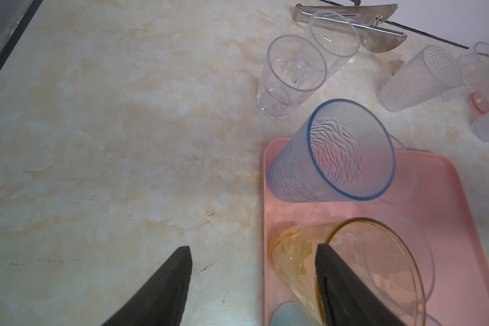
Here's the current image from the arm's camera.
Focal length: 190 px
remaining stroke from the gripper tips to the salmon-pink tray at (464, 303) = 4in
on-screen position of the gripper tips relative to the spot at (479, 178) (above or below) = below
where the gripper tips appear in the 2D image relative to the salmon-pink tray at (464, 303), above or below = above
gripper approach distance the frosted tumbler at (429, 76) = 9in
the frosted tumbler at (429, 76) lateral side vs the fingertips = right
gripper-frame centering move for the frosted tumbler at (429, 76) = 11in right, then 2in up
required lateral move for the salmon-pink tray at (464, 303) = right
